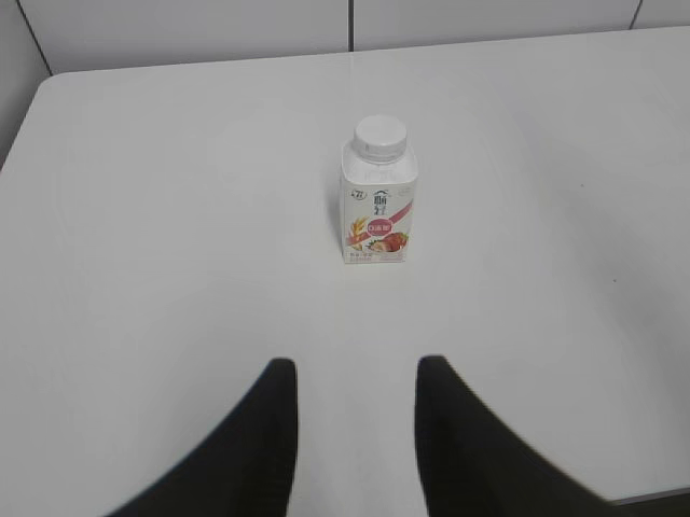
(1) Hey, is the hand aimed at the cap at column 381, row 134 to within about 50mm? Format: JSON
Solution: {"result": true}
(2) In order to align with the bottle at column 380, row 201, should the arm translate left or right? Format: JSON
Solution: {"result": "right"}
(3) What is the projected distance from the fingertips to the cap at column 381, row 134 along the approach direction, in mm? Format: JSON
Solution: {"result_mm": 270}
